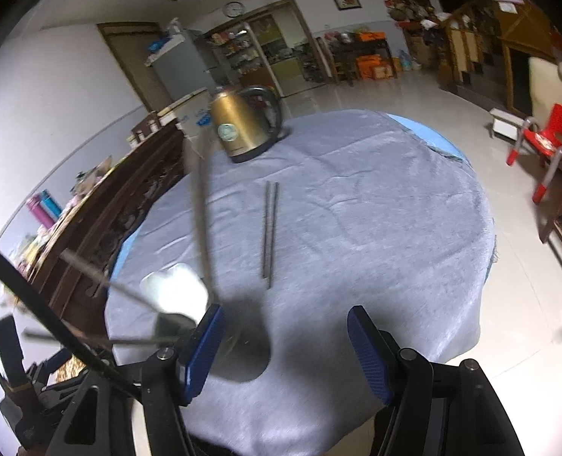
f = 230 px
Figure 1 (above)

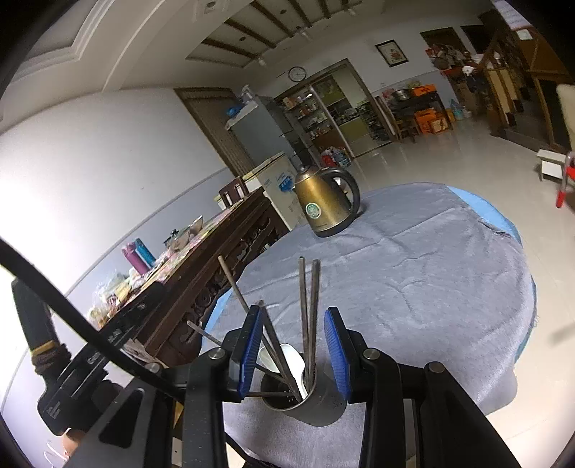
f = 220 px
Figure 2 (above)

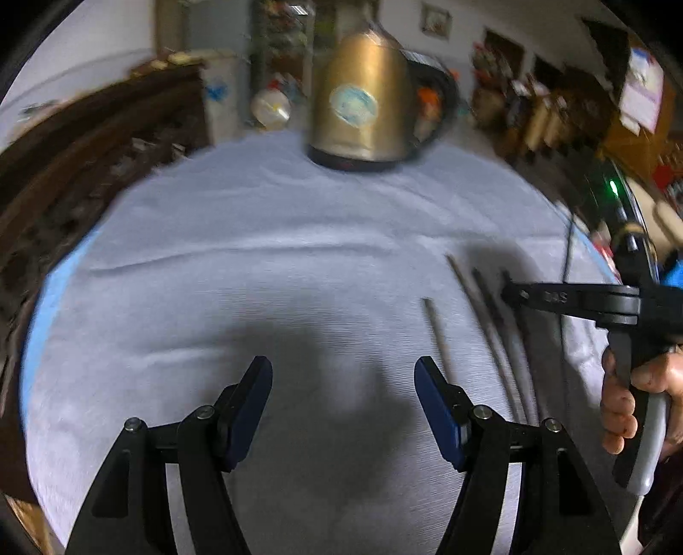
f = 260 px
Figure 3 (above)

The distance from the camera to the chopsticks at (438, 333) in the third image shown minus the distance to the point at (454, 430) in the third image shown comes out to 0.097 m.
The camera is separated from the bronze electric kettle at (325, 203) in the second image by 0.666 m.
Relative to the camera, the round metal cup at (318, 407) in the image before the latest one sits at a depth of 0.217 m.
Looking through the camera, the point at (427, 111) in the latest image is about 0.315 m away.
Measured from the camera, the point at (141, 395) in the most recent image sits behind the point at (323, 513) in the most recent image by 0.024 m.
